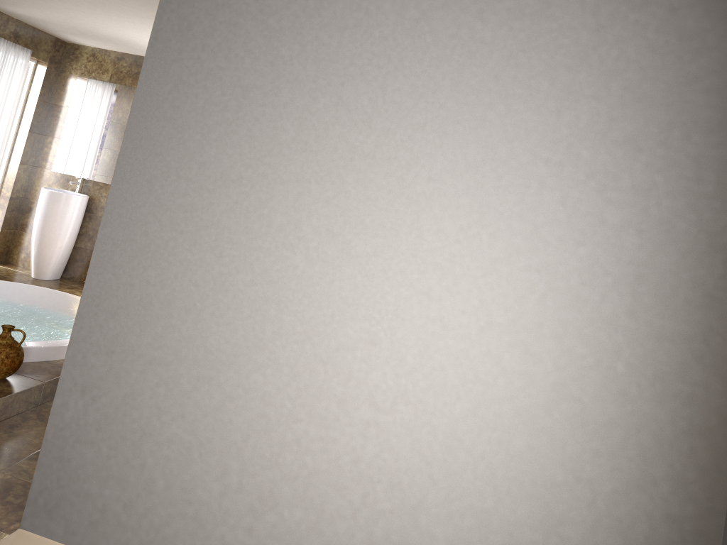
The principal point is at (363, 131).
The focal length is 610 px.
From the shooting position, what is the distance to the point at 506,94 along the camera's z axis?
2220 mm

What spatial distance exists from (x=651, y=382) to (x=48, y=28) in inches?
248

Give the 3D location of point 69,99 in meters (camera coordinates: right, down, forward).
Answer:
(-3.25, -0.35, 6.80)

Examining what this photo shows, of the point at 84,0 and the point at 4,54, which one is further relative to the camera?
the point at 4,54

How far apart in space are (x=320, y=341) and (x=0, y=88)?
209 inches

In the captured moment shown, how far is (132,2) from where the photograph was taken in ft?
14.6

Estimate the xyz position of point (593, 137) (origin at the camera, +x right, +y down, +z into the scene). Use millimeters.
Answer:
(805, 21, 2149)

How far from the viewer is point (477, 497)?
80.0 inches

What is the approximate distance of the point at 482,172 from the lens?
219 centimetres

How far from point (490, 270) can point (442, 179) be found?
354 millimetres

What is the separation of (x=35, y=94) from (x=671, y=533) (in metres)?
6.76

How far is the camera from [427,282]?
2164mm

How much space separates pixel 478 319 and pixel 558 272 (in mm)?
316

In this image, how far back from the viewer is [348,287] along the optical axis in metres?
2.21

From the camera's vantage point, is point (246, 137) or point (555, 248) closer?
point (555, 248)

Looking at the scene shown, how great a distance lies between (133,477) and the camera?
87.7 inches

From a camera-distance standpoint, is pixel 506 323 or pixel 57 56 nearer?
pixel 506 323

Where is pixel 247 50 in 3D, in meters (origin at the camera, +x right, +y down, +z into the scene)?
(-0.46, -0.32, 2.41)

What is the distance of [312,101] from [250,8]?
46 centimetres

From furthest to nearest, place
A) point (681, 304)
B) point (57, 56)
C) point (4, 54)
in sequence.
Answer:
point (57, 56)
point (4, 54)
point (681, 304)

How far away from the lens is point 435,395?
210 cm

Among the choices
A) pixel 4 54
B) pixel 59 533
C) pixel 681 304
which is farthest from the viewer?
pixel 4 54

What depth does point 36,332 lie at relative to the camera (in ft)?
14.1
